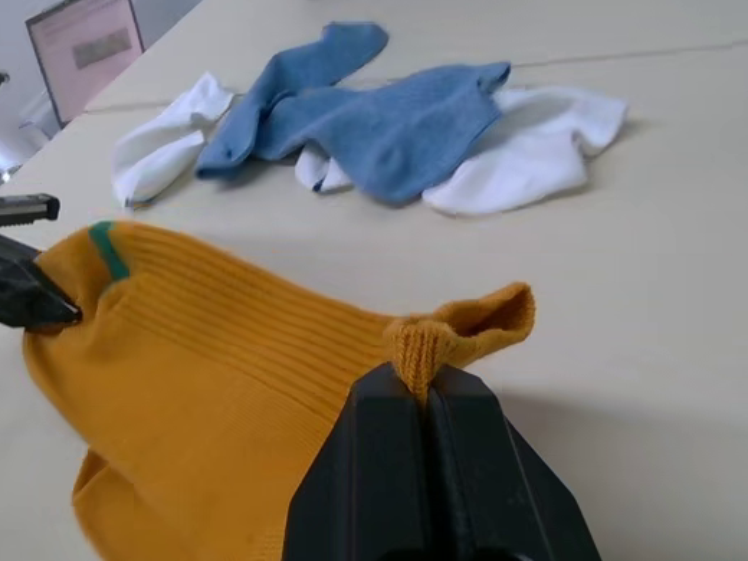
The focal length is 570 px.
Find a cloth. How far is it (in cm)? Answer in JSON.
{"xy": [160, 150], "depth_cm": 43.1}
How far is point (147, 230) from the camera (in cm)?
20.5
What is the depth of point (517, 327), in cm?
10.4
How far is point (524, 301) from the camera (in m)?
0.104
